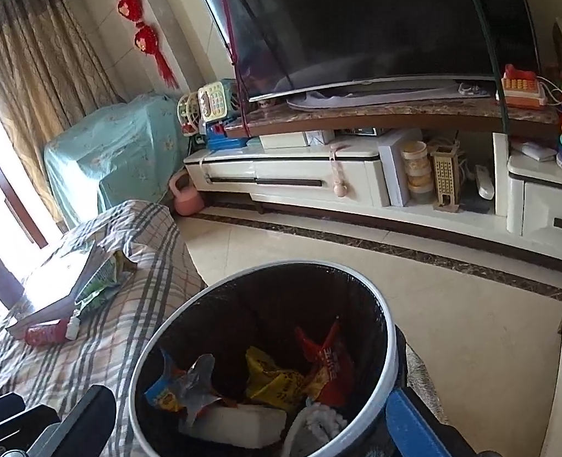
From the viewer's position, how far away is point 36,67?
1.857 m

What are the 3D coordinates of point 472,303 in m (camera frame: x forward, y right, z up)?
(0.794, 0.520, -0.177)

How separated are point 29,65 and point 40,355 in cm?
258.2

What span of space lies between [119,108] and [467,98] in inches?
83.02

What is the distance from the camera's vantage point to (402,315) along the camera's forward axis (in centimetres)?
84.8

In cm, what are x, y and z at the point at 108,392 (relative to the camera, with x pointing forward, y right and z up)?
(9.3, -5.8, -5.3)

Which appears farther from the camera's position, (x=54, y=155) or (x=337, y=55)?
(x=54, y=155)

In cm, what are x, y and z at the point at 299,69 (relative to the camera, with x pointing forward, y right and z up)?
(127.4, 8.6, 65.2)

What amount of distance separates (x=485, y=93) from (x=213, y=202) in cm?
144.5

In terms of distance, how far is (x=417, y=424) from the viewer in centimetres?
8.2

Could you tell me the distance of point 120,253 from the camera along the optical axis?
42.5 centimetres

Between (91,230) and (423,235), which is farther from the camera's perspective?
(423,235)

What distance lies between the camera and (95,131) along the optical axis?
189.0 centimetres

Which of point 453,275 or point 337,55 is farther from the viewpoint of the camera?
point 337,55

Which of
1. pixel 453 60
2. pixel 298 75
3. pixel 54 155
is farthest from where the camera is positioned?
pixel 54 155

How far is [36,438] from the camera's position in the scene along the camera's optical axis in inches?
4.07

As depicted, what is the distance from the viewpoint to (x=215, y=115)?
160.0 centimetres

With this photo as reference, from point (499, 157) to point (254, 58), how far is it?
41.56 inches

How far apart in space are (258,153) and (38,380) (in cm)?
123.2

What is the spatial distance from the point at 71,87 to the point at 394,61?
7.750 ft

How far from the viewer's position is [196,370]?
239 mm

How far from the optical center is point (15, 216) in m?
2.104

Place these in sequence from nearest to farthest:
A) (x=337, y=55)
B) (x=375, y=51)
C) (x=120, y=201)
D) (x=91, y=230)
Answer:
(x=91, y=230) → (x=375, y=51) → (x=337, y=55) → (x=120, y=201)
